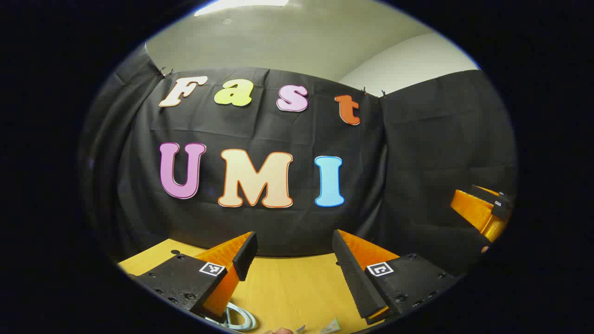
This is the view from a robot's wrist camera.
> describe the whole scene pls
Two gripper jaws with orange inner parts and small square markers reach in over a light wooden surface. Behind them hangs black fabric with big cut-out letters reading "Fast UMI". Another orange and black piece shows at the right, and a pale wall and ceiling are visible above the cloth.
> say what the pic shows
A fisheye view of a black-and-orange gripper over a wooden surface, facing a dark cloth backdrop with colourful letters on it.
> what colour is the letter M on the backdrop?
The M is a light peach-beige.
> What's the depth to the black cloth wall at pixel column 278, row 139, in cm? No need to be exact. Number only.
66
